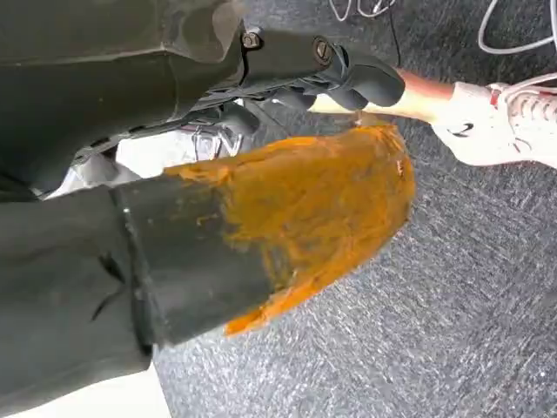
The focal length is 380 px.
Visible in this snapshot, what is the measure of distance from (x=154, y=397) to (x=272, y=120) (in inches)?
39.26

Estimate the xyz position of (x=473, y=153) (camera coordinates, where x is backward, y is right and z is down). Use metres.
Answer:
(-0.448, 0.237, -0.067)

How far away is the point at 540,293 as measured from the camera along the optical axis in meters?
0.43

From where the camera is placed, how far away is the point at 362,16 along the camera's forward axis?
0.68 meters

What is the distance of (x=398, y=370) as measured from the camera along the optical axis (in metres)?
0.58

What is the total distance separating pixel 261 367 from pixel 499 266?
0.60 m

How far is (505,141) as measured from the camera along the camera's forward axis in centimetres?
38.8

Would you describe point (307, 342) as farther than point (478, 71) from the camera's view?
Yes

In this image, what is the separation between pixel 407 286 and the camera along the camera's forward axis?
1.896 ft

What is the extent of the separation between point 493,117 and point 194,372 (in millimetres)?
1051

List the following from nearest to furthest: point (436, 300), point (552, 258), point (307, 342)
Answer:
point (552, 258)
point (436, 300)
point (307, 342)

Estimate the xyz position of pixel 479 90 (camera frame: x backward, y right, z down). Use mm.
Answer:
(-400, 220, -130)

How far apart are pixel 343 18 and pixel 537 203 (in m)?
0.49

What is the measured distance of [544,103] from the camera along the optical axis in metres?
0.36

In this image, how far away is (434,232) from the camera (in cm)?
54.3

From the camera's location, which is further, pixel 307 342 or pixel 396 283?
pixel 307 342

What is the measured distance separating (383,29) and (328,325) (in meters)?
0.54

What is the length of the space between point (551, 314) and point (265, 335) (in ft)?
1.95

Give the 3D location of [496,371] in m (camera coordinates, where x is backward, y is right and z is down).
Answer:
(-0.466, 0.280, 0.208)

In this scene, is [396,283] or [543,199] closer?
[543,199]

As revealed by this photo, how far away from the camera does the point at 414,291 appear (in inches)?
22.29

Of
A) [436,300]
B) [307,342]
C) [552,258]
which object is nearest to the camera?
[552,258]

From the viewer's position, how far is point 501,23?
0.48 metres
